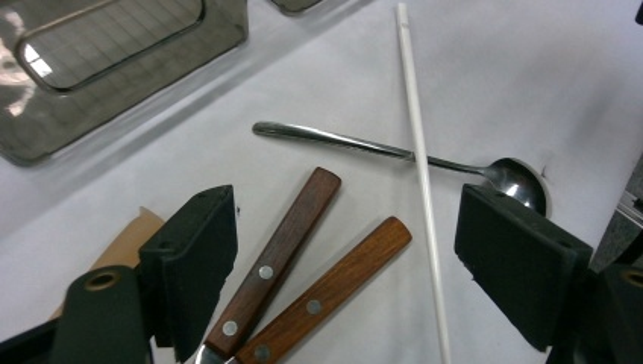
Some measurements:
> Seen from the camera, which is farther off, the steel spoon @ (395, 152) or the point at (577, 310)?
The steel spoon @ (395, 152)
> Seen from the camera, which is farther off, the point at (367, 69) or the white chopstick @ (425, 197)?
The point at (367, 69)
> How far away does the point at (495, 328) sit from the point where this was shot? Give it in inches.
6.3 inches
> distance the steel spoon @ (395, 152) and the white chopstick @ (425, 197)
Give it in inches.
1.2 inches
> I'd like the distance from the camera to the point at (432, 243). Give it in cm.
17.3 centimetres
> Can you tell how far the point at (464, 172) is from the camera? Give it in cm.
18.5 centimetres
